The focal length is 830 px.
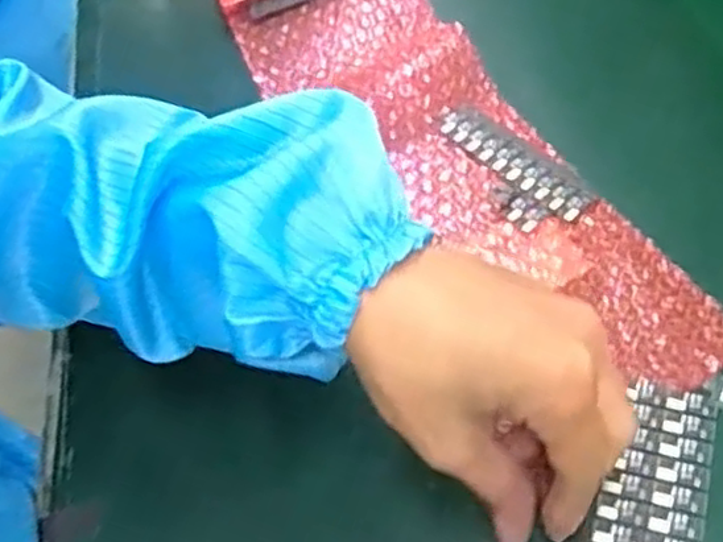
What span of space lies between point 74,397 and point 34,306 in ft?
0.188

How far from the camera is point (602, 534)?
319mm

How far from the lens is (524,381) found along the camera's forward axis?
0.849ft

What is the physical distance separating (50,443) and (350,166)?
21.0cm

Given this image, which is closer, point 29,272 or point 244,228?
point 244,228

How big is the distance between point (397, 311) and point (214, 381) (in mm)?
154

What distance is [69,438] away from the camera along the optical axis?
1.298ft

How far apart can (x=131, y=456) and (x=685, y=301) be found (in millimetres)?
256

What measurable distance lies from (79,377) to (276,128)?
7.15 inches

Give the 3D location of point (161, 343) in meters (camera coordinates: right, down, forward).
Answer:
(-0.078, 0.028, 0.345)

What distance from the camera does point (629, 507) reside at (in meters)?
0.322

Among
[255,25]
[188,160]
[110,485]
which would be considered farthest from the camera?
[255,25]

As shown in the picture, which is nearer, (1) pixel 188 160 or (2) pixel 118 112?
(1) pixel 188 160

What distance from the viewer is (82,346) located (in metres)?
0.420

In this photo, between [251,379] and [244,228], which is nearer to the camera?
[244,228]

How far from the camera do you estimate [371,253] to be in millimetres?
276

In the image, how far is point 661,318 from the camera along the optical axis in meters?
0.360

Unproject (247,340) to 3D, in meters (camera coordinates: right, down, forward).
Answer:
(-0.037, 0.022, 0.281)

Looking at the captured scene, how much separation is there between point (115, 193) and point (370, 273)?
0.371ft

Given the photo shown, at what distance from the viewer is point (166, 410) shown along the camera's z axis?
1.301 feet

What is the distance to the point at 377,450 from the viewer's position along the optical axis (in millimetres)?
361

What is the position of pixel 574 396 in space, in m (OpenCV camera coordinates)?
(0.066, 0.039, 0.256)

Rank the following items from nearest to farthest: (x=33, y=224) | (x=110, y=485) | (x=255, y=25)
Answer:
1. (x=33, y=224)
2. (x=110, y=485)
3. (x=255, y=25)
